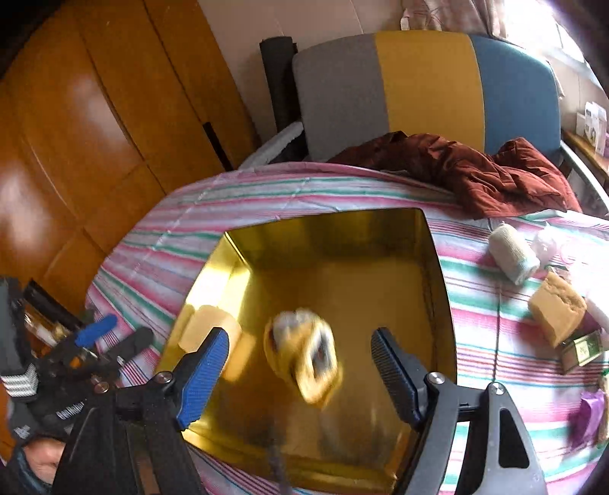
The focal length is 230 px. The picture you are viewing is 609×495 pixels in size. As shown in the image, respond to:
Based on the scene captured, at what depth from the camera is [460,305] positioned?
0.669 ft

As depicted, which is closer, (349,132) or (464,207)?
(464,207)

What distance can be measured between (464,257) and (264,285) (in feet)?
0.87

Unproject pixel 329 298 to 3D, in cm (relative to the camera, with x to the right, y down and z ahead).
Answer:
(3.5, 3.8, 26.5)

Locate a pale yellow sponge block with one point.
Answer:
[207, 328]

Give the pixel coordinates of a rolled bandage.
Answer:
[514,254]

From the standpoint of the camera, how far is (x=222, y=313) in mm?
248

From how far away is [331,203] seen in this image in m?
0.39

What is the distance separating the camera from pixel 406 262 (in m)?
0.26

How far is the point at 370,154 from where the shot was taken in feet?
1.73

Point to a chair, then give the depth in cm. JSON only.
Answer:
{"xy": [419, 83], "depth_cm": 55.4}

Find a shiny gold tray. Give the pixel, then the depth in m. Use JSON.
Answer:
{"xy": [438, 274], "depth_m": 0.186}

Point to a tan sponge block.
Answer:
(558, 308)

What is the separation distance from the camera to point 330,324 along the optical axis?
243 millimetres

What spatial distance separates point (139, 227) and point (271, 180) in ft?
1.68

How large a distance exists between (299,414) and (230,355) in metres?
0.11

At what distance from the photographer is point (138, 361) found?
11.22 inches

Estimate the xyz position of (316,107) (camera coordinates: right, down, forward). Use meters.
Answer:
(0.073, -0.663, 0.817)

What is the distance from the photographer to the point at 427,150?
30.2 cm

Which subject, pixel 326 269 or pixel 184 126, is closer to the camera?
pixel 326 269

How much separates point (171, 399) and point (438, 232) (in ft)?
1.08

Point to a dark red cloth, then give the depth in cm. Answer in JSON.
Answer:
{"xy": [475, 171], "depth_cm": 25.2}

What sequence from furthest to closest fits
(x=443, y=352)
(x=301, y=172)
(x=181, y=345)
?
(x=301, y=172) → (x=181, y=345) → (x=443, y=352)
